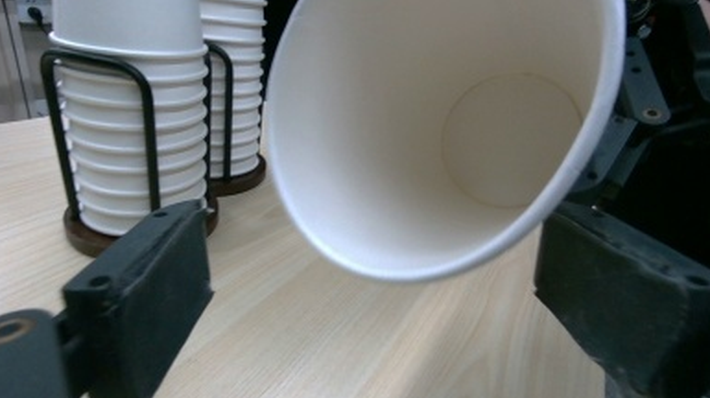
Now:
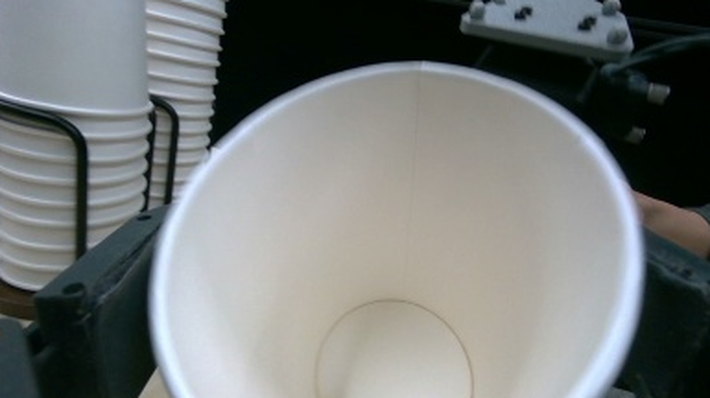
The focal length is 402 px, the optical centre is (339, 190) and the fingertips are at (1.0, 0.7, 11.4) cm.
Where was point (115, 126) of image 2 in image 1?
[175, 68]
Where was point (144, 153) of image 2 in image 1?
[203, 98]
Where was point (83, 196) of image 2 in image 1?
[152, 141]
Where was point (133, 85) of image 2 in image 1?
[188, 26]
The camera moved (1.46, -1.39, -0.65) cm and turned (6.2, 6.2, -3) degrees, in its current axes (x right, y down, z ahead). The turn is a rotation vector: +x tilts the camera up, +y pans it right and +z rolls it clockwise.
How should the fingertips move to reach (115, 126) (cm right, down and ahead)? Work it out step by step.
In image 1: (175, 68)
Lens distortion: small
Corrected for the turn = (175, 68) rotated by (-6.2, -6.2, 3) degrees = (133, 100)
Disparity in y = 100 - 126 = -26 px
Pixels from centre = 100 - 190 = -90 px
Depth = (focal length · move down - pixels from centre · move ahead) / disparity = (402 · (-1.39) - (-90) · (-0.65)) / (-26) = (-558.78 - 58.5) / (-26) = -617.28 / (-26) = 23.7 cm
Right of the camera = (x - centre x) · depth / focal length = (115 - 339) · 23.7 / 402 = -13.2 cm
Down from the camera = (y - centre y) · depth / focal length = (126 - 190) · 23.7 / 402 = -3.8 cm
Offset = (right, down, depth) - fingertips = (-13.2, -3.8, 23.7) - (1.0, 0.7, 11.4) = (-14.2, -4.5, 12.3) cm
Between the fingers? no
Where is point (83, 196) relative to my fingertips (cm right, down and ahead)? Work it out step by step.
In image 1: (152, 141)
Lens distortion: small
Corrected for the turn = (152, 141) rotated by (-6.2, -6.2, 3) degrees = (100, 172)
Disparity in y = 172 - 196 = -24 px
Pixels from centre = 172 - 190 = -18 px
Depth = (focal length · move down - pixels from centre · move ahead) / disparity = (402 · (-1.39) - (-18) · (-0.65)) / (-24) = (-558.78 - 11.7) / (-24) = -570.48 / (-24) = 23.8 cm
Right of the camera ≈ -15.3 cm
Down from the camera ≈ 0.4 cm
Offset = (right, down, depth) - fingertips = (-15.3, 0.4, 23.8) - (1.0, 0.7, 11.4) = (-16.3, -0.3, 12.4) cm
Between the fingers? no
